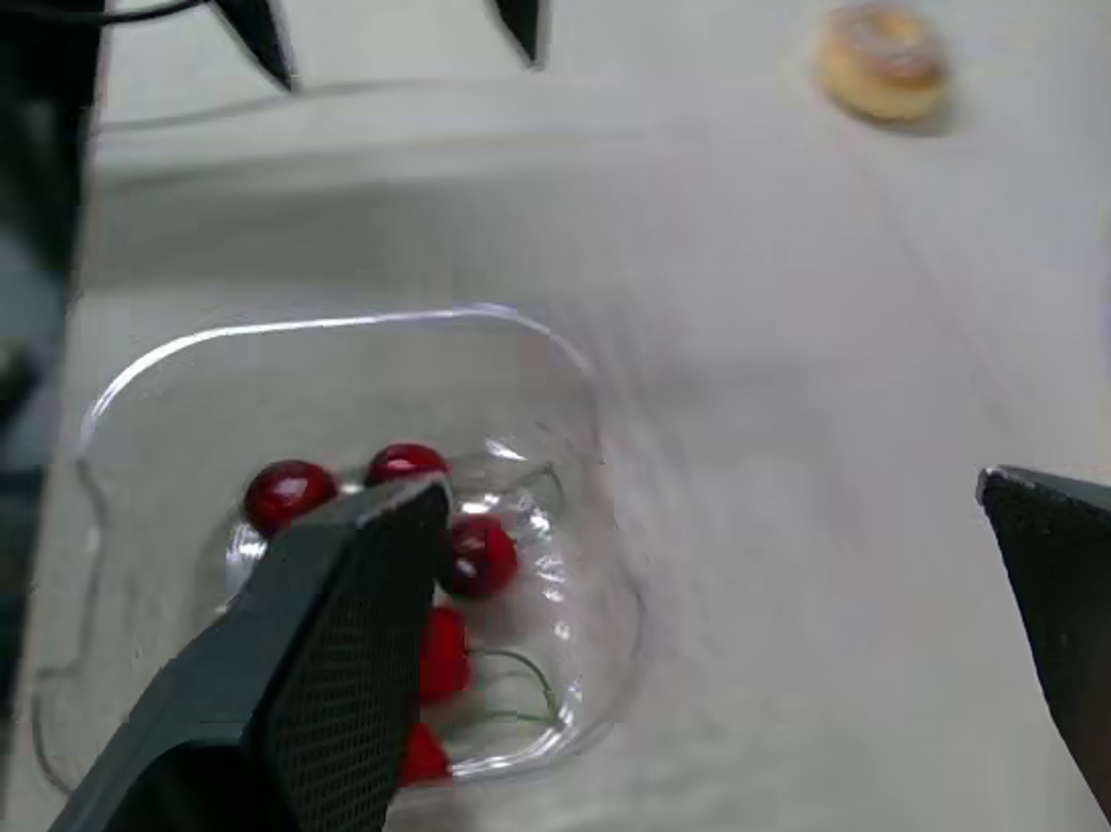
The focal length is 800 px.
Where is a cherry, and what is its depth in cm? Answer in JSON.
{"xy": [289, 487], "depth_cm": 27.7}
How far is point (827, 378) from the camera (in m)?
0.368
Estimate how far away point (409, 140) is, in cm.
41.3
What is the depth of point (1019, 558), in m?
0.092
